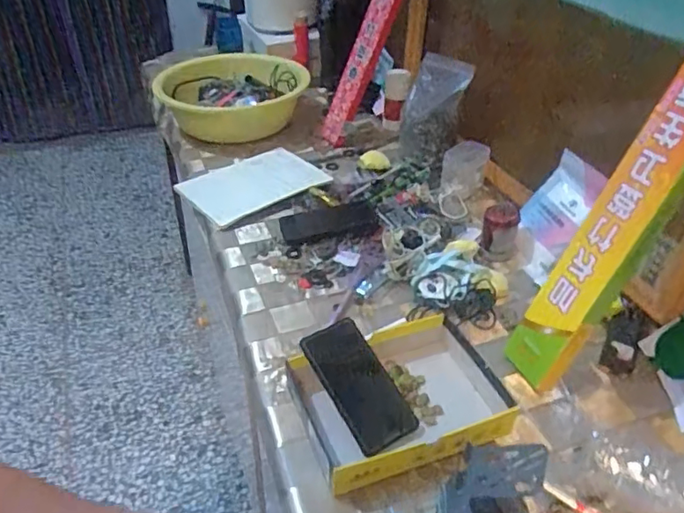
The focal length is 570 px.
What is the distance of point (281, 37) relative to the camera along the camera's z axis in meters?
1.348

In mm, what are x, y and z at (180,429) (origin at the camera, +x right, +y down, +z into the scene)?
(-418, 447, 1456)

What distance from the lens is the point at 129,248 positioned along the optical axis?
76.79 inches

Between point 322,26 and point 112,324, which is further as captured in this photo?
point 112,324

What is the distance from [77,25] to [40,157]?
0.536m

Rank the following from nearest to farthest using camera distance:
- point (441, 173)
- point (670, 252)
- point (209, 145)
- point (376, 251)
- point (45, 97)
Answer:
point (670, 252) < point (376, 251) < point (441, 173) < point (209, 145) < point (45, 97)

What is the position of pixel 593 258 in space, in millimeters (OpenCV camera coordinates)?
(281, 2, 664)

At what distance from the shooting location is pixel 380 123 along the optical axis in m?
1.248

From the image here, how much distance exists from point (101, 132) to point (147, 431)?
4.648 feet

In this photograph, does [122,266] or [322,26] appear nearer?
[322,26]

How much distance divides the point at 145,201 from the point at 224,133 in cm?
110.6

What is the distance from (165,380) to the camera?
153.2 centimetres

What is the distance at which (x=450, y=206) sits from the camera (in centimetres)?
103.1

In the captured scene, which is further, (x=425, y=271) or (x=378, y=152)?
(x=378, y=152)

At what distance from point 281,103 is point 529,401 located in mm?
717

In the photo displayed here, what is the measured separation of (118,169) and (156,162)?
154 mm

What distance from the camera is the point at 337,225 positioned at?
94.9 centimetres

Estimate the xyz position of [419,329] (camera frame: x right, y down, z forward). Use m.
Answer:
(0.097, 0.092, 0.736)

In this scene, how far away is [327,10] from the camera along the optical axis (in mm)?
1261

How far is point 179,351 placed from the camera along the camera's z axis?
5.283 feet

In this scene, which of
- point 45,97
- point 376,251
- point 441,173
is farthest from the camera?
point 45,97

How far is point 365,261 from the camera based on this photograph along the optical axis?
0.881 metres

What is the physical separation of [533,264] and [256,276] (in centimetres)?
42.2
